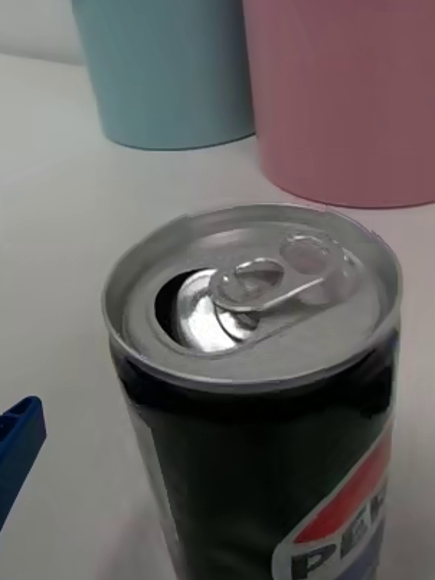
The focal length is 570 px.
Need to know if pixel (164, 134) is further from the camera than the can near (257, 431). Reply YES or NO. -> YES.
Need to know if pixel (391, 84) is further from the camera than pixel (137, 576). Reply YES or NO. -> YES.
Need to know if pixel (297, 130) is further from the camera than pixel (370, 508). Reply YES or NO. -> YES.
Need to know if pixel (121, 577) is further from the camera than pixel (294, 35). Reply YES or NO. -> NO.
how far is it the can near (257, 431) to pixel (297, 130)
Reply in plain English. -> Straight line: 25.2cm.
